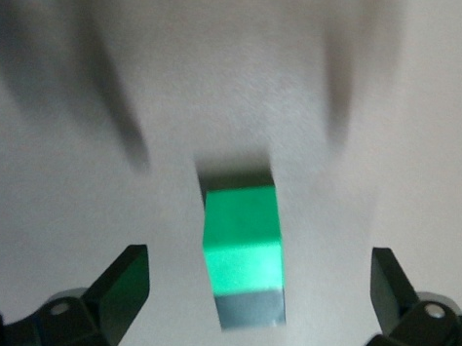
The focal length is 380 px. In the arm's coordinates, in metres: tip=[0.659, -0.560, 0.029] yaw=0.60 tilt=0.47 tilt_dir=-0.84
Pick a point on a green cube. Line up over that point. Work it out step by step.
Green cube: at (243, 243)
Where the gripper would land: (260, 270)
Error right in the image ~ -0.005 m
Error up in the image ~ 0.024 m
Image right, in the arm's axes = (cos(yaw), sin(yaw)) = (cos(0.60), sin(0.60)) = (0.825, 0.565)
Image up, in the arm's axes = (-sin(yaw), cos(yaw)) = (-0.565, 0.825)
Move = error right * image right + error up * image up = -0.005 * (0.825, 0.565) + 0.024 * (-0.565, 0.825) = (-0.018, 0.017) m
Target = tip + move = (0.659, -0.560) + (-0.018, 0.017) = (0.641, -0.543) m
Distance to move = sqrt((-0.018)**2 + 0.017**2) = 0.025 m
Lined up already (within 0.02 m)? 0.025 >= 0.02, so no
